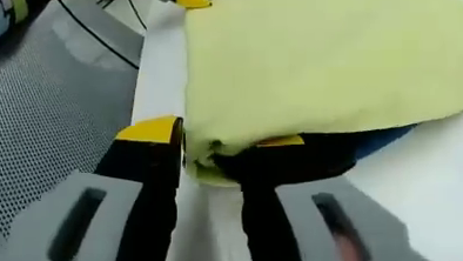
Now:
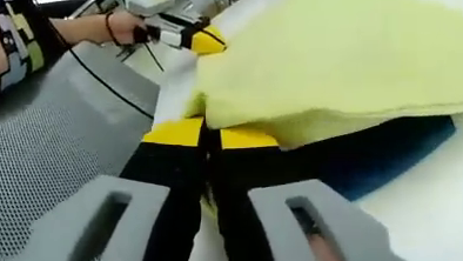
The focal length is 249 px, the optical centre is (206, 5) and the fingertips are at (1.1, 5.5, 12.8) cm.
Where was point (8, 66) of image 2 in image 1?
out of view
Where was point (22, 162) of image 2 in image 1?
[9, 120]
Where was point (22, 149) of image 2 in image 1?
[8, 106]
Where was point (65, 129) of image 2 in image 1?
[51, 81]
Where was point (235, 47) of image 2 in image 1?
[222, 4]
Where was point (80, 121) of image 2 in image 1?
[65, 71]
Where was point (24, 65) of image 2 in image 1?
[7, 16]
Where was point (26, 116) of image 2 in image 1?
[10, 71]
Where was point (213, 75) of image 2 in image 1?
[200, 31]
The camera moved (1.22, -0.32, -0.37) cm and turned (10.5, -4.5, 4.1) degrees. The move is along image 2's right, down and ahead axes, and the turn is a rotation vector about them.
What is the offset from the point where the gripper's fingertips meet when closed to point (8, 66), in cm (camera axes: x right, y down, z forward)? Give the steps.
Match in image 1: out of view, so can't triangulate
Depth ≈ 21.5 cm
Right of the camera ≈ -22.9 cm
Down from the camera ≈ 7.0 cm
Offset = (right, down, depth) - fingertips = (-22.9, 7.0, 21.5) - (1.1, 5.5, 12.8) = (-24.0, 1.5, 8.7) cm
If I closed now, would that point be between the fingertips? no
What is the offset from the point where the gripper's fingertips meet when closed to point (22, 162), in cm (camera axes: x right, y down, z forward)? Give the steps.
Match in image 1: (9, 120)
Lens distortion: too large to triangulate
Depth ≈ 14.9 cm
Right of the camera ≈ -17.2 cm
Down from the camera ≈ 14.7 cm
Offset = (right, down, depth) - fingertips = (-17.2, 14.7, 14.9) - (1.1, 5.5, 12.8) = (-18.3, 9.2, 2.1) cm
If I closed now, would that point be between the fingertips? no
